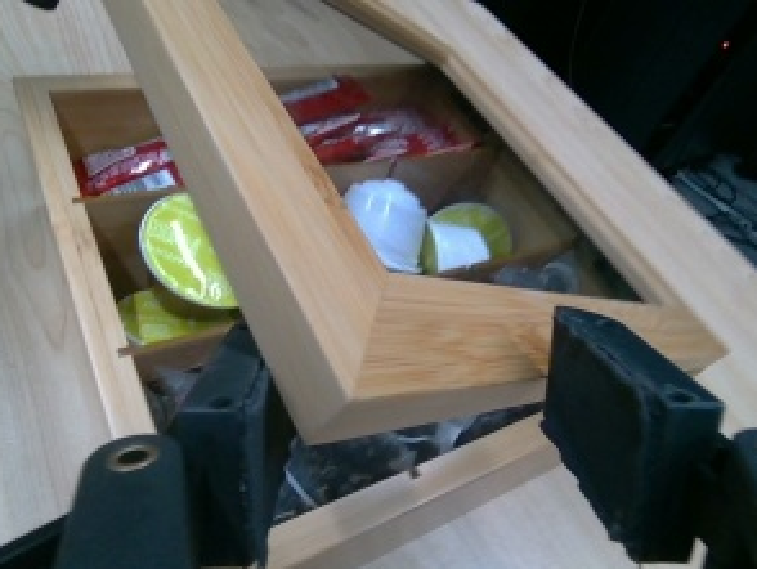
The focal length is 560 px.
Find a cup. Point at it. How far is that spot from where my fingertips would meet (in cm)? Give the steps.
Where the fingertips would meet: at (416, 341), depth ≈ 11.2 cm
Cup: at (387, 209), depth ≈ 24.7 cm
Forward = object depth − fingertip depth = 24.7 − 11.2 = 13.5 cm
Right of the fingertips ≈ -0.2 cm
Down from the fingertips ≈ -5.0 cm
Straight-line distance = √(forward² + right² + down²) = √(13.5² + (-0.2)² + (-5.0)²) = 14.4 cm
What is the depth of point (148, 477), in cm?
6.0
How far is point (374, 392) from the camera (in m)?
0.078
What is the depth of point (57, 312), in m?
0.256
